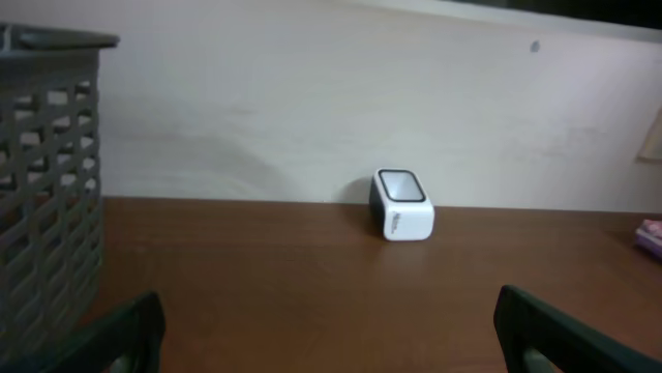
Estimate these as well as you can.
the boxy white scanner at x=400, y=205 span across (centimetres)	11.1
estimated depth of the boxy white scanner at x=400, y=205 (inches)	21.8
